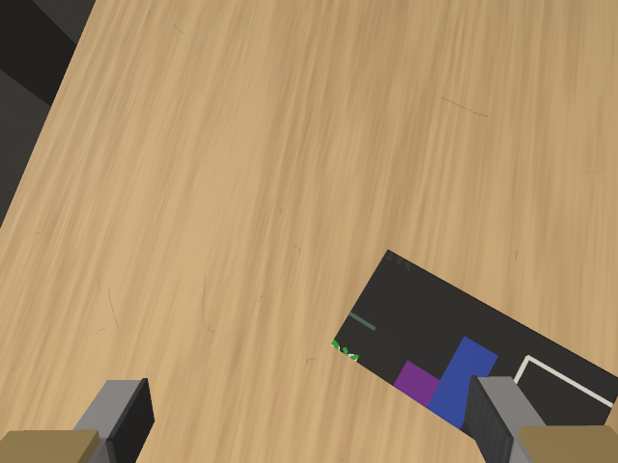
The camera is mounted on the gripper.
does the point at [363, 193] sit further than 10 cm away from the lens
Yes.
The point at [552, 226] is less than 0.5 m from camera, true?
Yes.
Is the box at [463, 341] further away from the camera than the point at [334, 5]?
No.
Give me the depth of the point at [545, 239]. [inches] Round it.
9 in.
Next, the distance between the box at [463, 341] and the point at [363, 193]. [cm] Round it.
11 cm.
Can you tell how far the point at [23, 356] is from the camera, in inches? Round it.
10 in.
